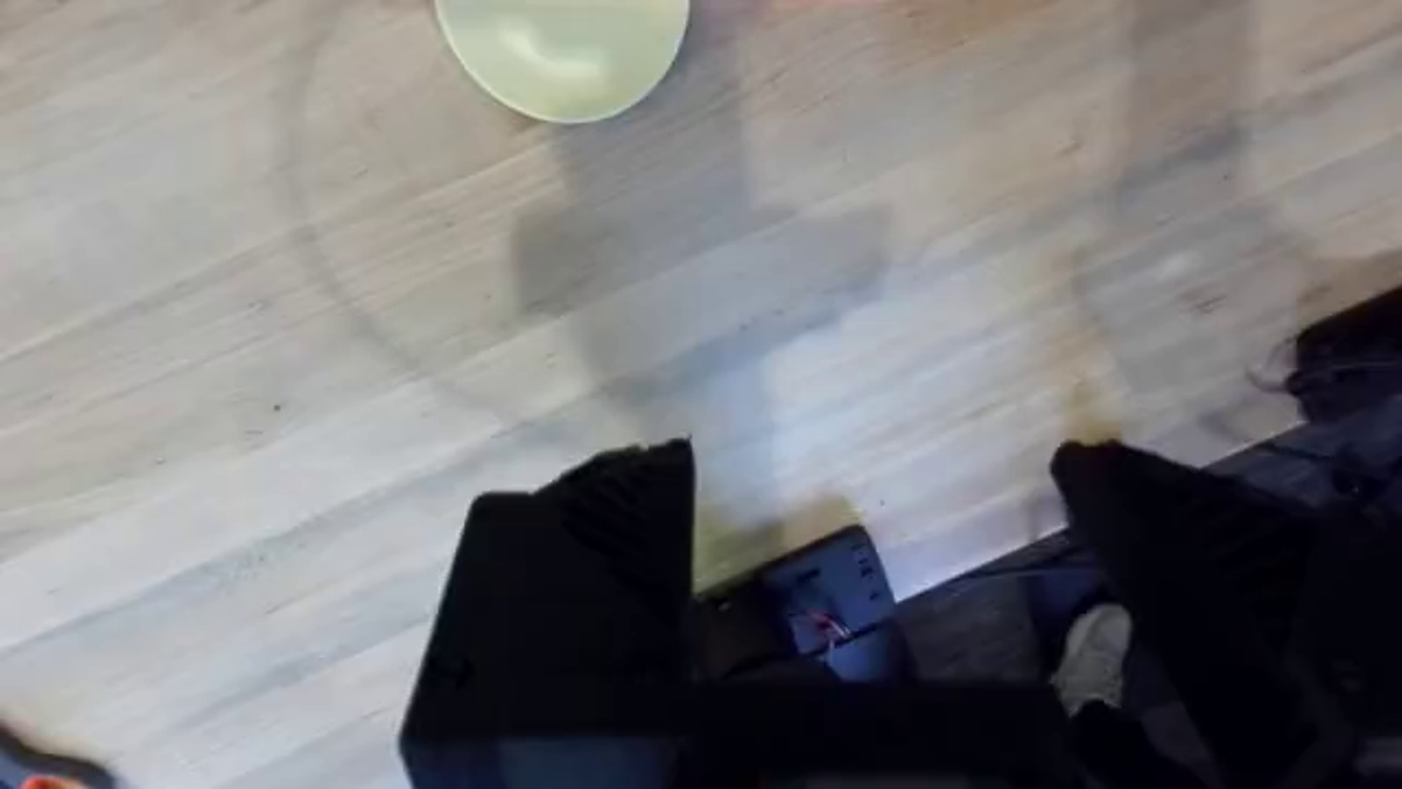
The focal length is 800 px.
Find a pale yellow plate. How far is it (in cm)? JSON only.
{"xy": [566, 58], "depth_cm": 37.7}
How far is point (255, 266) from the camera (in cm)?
39.2
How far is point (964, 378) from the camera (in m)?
0.476
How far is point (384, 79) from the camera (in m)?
0.372
